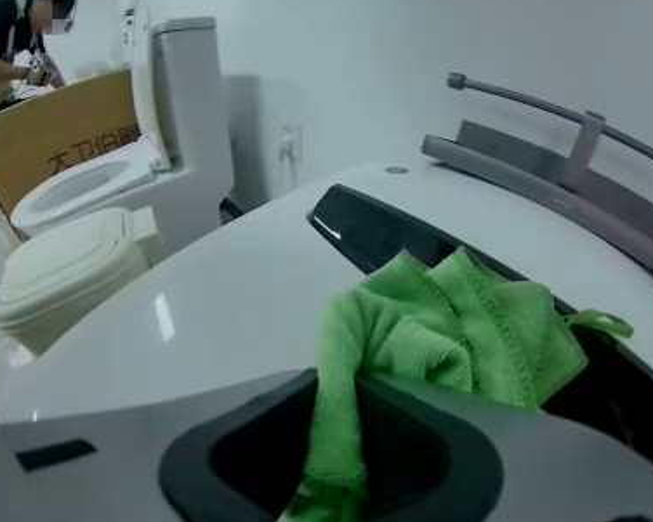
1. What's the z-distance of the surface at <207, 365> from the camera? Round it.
Approx. 0.13 metres
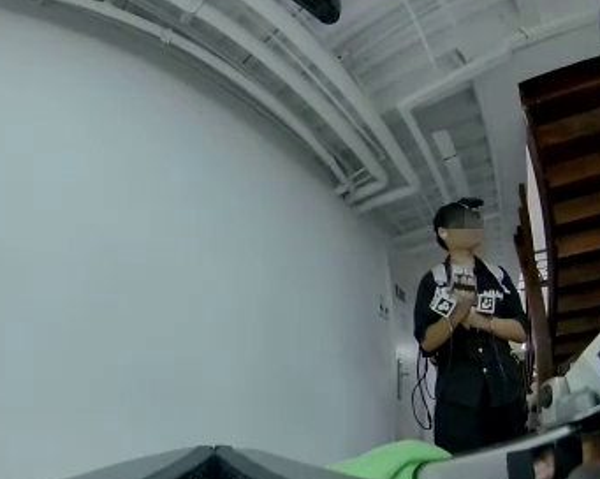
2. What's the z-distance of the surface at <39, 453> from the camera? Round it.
Approx. 0.26 metres
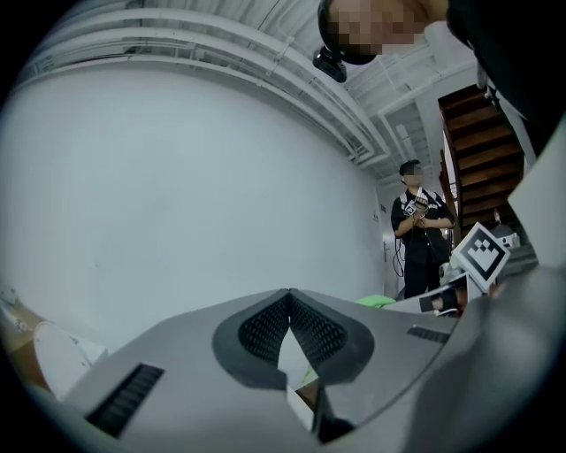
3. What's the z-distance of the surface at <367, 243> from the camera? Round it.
Approx. 1.51 metres
